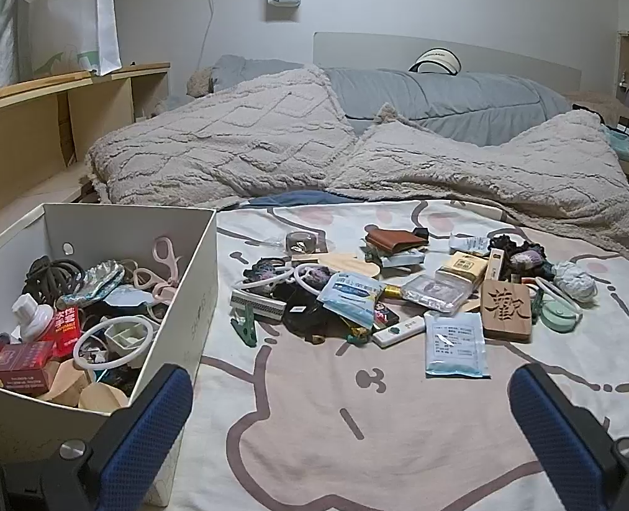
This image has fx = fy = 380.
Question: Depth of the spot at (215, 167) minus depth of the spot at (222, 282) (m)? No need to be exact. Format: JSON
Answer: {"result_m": 0.23}

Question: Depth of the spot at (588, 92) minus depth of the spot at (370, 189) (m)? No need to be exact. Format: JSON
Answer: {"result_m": 0.46}

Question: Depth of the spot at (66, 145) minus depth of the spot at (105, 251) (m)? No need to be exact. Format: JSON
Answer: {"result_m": 0.58}

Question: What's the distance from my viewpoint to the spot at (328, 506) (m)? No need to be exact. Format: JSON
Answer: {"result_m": 0.23}

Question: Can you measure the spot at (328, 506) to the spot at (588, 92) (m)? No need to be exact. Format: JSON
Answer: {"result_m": 1.75}

